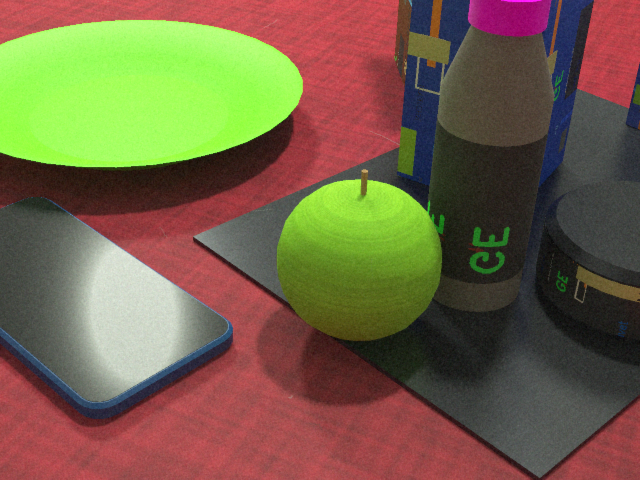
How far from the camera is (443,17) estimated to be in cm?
45.1

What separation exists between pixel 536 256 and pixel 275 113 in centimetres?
17.0

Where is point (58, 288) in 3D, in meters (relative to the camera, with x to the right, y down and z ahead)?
(-0.112, 0.021, 0.406)

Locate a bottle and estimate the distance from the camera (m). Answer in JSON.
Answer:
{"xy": [490, 152], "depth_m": 0.369}

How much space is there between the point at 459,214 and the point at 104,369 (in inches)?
6.08

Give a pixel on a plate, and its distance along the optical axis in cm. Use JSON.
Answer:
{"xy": [139, 93], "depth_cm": 58.3}

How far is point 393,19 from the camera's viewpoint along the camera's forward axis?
2.354ft

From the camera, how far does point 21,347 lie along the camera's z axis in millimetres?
374

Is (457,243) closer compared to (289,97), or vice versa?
(457,243)

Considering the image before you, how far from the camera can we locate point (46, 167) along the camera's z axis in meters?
0.511

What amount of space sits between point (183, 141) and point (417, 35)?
149 mm

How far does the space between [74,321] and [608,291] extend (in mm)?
218

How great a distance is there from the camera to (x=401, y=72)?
616 mm

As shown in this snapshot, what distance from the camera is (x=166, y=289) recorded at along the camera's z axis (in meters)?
0.408

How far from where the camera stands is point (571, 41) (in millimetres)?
467

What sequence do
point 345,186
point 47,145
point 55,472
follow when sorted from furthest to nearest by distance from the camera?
point 47,145, point 345,186, point 55,472

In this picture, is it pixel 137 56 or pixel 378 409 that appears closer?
pixel 378 409

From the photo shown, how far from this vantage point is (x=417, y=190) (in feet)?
1.633

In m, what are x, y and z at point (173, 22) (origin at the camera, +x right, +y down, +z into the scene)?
(-0.097, -0.145, 0.629)
